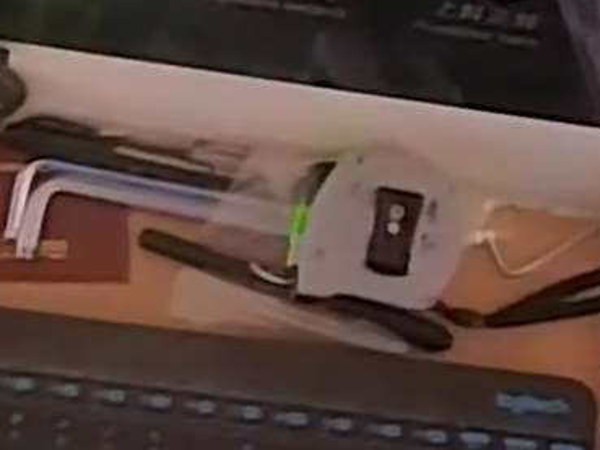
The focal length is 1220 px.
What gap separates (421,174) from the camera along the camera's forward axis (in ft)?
1.650

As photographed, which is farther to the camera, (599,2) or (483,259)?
(599,2)

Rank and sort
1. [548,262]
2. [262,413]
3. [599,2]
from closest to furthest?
[262,413]
[548,262]
[599,2]

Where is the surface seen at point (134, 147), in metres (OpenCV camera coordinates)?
(-0.071, -0.034, 0.524)

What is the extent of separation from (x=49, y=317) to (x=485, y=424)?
0.186 metres

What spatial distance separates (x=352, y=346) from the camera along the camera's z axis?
0.517 m

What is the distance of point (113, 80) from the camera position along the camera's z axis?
52.3cm

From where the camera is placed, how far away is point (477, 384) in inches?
20.50

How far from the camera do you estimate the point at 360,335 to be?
1.713 feet

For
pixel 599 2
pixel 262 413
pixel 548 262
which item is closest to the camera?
pixel 262 413

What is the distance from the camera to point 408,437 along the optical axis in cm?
50.9

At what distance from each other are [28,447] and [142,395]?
0.051m

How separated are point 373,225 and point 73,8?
0.147 metres

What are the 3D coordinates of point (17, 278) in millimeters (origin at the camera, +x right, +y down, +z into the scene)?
(-121, 23, 516)

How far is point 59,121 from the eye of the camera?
524mm

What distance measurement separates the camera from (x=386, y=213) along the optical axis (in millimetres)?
499

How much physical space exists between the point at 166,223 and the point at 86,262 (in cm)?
3.8

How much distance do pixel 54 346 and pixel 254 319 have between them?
0.279 ft

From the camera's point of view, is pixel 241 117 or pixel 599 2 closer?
pixel 241 117

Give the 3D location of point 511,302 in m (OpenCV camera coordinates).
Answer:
(0.091, 0.034, 0.547)

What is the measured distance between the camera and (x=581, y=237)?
1.838ft

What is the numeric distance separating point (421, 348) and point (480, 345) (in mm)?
40
